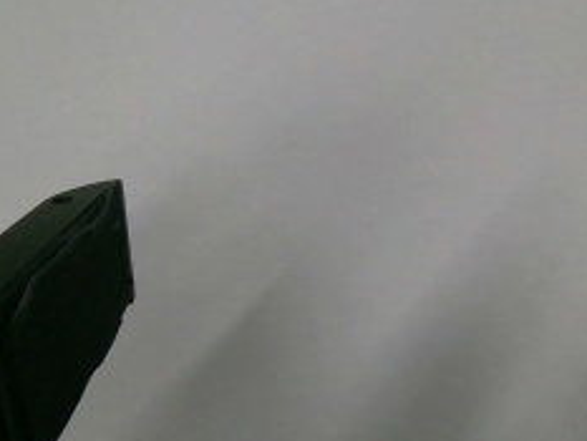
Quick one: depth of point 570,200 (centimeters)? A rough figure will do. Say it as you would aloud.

Fourteen centimetres.

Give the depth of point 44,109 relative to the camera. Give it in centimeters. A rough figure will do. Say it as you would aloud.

Sixteen centimetres.

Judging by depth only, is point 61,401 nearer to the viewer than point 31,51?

Yes.

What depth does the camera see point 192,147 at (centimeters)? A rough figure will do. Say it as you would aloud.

Fifteen centimetres.

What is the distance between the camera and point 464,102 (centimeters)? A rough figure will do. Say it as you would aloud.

Fifteen centimetres.

